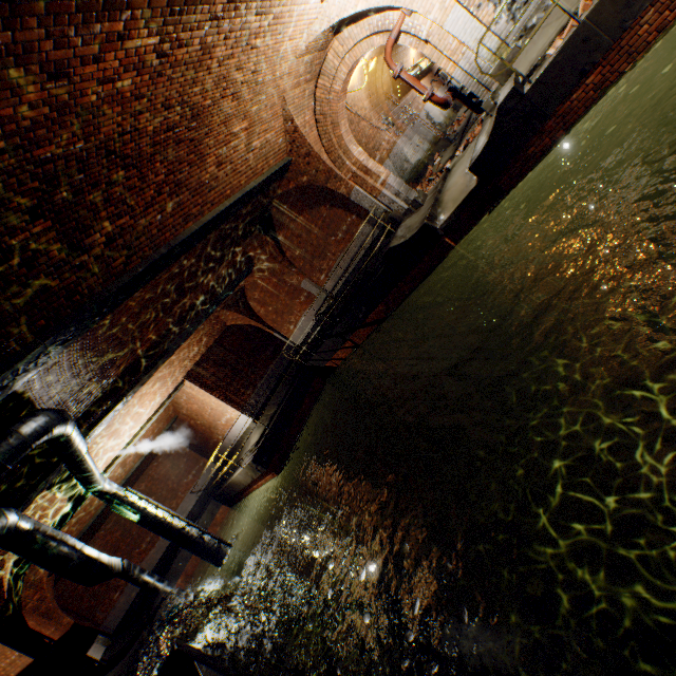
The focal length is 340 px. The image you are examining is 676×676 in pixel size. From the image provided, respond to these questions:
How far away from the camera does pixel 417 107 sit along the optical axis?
61.1ft

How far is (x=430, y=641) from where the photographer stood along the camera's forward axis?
24.7 ft

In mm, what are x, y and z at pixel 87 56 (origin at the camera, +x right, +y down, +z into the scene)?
(-2683, -3011, 3615)

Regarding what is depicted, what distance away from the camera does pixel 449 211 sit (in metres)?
9.18

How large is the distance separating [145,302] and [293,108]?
6.58 m

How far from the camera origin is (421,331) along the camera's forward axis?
1210cm

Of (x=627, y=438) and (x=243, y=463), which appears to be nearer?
(x=627, y=438)

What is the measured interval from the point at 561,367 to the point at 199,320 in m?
11.3

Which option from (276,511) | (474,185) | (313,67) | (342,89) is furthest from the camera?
(276,511)

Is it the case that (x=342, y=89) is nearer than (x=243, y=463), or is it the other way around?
(x=342, y=89)

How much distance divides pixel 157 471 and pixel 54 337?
20.0m

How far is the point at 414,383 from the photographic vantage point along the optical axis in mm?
14250

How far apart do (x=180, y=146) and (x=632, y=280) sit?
1010 cm

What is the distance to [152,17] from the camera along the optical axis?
395 cm

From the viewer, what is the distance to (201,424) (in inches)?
748

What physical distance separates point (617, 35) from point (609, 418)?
281 inches

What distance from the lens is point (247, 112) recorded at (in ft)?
24.7

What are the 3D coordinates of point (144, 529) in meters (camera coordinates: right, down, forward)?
(-11.50, 11.38, 20.06)

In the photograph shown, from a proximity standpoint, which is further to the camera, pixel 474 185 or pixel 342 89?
pixel 342 89

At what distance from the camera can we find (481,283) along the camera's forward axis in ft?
32.8

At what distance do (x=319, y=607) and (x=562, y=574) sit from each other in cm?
972

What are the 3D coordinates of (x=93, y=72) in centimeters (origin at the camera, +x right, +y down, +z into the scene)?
(-276, -300, 381)

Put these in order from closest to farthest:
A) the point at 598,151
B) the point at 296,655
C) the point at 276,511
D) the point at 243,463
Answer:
the point at 598,151 → the point at 296,655 → the point at 243,463 → the point at 276,511
